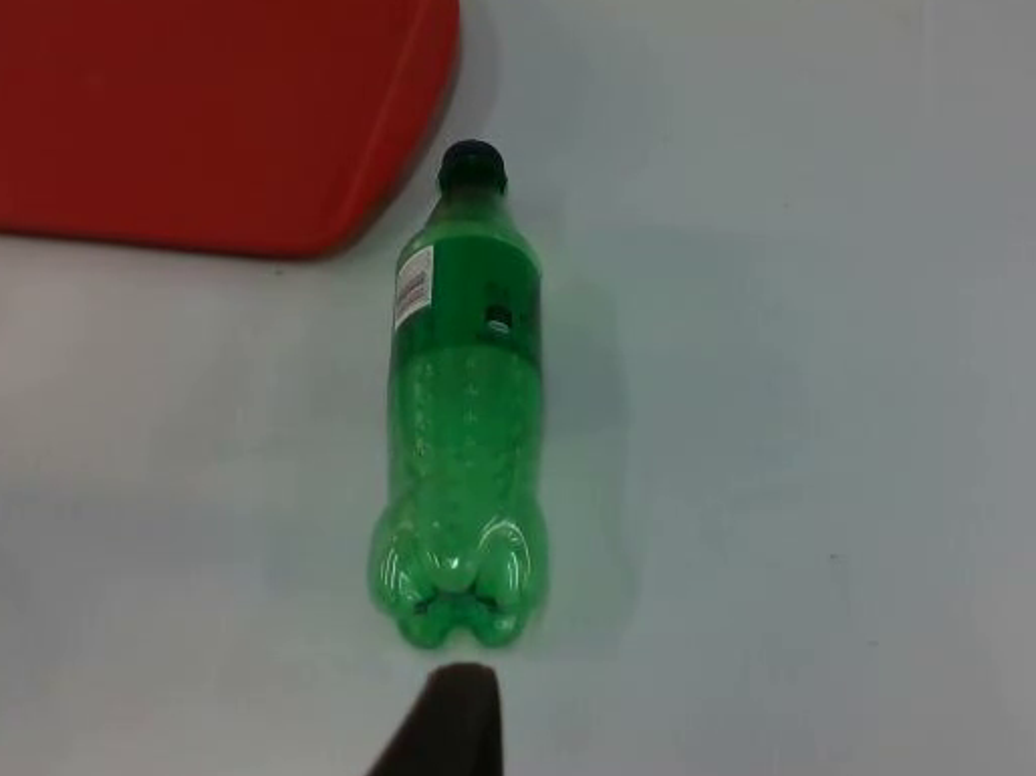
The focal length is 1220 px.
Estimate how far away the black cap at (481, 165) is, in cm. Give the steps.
Physical size ≈ 2.7 cm
Endpoints: (442, 164), (503, 166)
Size in the image = √((503 − 442)² + (166 − 164)²) = 61 px
Distance from the camera = focal length × physical size ÷ size in the image = 1220 × 2.7 ÷ 61 = 54.0 cm
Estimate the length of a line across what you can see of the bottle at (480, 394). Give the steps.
Physical size ≈ 5.7 cm
Endpoints: (387, 394), (541, 394)
Size in the image = 541 − 387 = 154 px
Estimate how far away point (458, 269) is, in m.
0.48
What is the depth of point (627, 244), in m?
0.57
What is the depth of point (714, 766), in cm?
41.0
